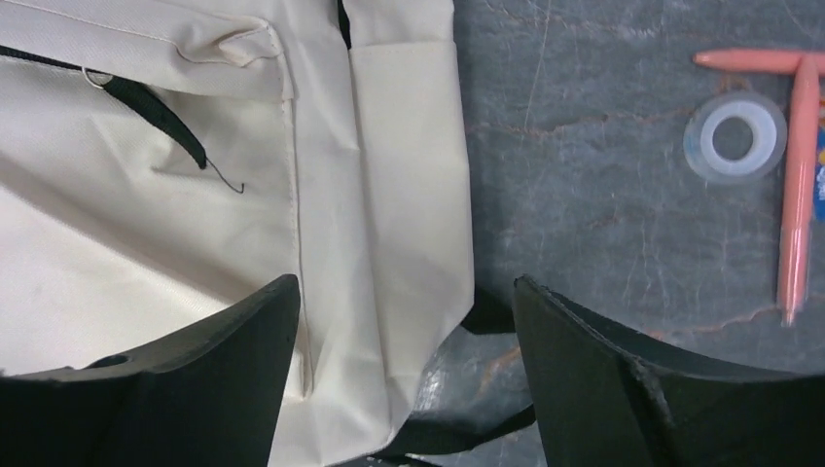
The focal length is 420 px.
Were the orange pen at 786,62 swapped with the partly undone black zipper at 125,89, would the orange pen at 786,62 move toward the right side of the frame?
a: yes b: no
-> b: no
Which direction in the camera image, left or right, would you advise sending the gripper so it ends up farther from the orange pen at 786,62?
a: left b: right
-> a: left
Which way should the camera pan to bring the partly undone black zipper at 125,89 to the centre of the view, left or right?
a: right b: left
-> b: left
